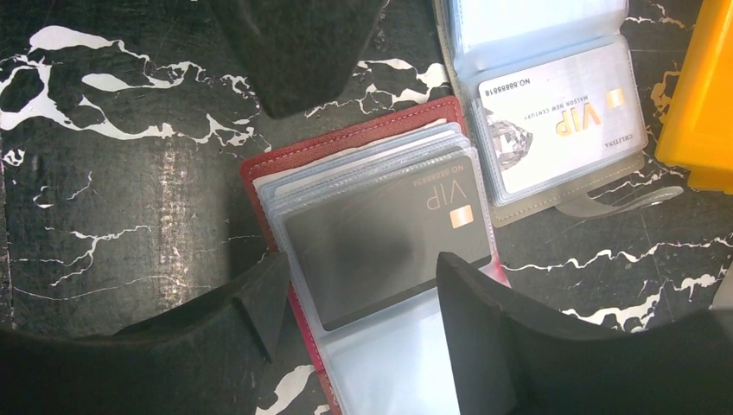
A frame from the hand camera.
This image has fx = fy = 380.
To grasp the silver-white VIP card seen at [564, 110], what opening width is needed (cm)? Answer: Something like 5.4 centimeters.
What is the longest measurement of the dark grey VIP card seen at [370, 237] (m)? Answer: 0.085 meters or so.
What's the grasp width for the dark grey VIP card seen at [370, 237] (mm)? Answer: Probably around 52 millimeters.
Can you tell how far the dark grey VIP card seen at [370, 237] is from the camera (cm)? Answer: Depth: 16.1 centimeters.
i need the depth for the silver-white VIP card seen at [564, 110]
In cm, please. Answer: Around 18.3 centimeters.
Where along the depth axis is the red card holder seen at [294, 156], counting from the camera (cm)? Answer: The camera is 15.8 centimeters from the red card holder seen at [294, 156].
